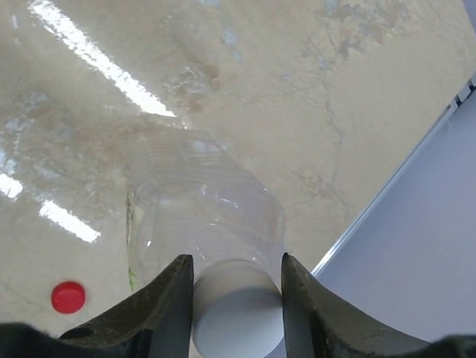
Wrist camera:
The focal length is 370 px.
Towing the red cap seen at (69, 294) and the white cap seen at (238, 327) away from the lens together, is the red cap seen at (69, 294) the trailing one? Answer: no
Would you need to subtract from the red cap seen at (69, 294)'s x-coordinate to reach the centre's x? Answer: no
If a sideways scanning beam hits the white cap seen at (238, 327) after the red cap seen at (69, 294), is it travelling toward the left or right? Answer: right
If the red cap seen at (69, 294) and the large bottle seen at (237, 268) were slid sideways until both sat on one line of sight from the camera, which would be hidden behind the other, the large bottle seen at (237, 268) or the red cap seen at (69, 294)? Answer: the red cap
